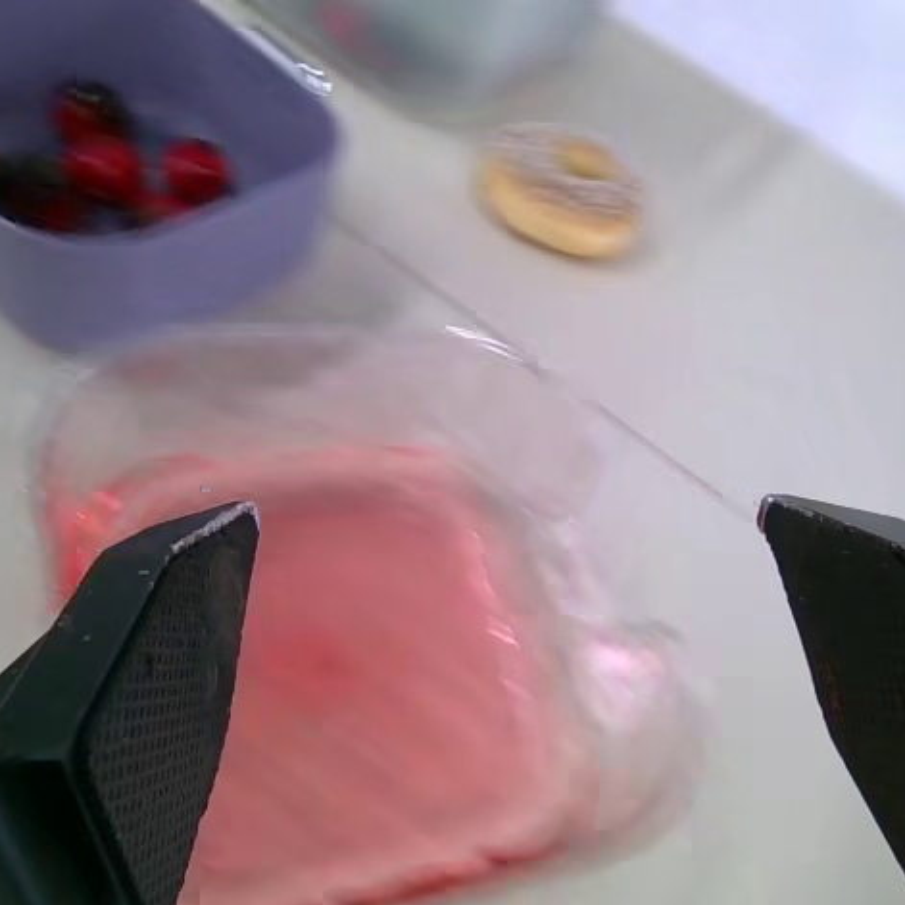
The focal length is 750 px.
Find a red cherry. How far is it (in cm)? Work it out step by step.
Pixel: (196, 173)
Endpoints: (165, 178), (225, 163)
Size in the image = sqrt((225 - 165)^2 + (178 - 163)^2) = 62 px
Physical size: about 2.7 cm
Distance = focal length * physical size / size in the image = 750 * 2.7 / 62 = 32.7 cm
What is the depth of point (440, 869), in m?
0.201
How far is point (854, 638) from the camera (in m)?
0.080
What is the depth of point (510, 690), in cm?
23.7
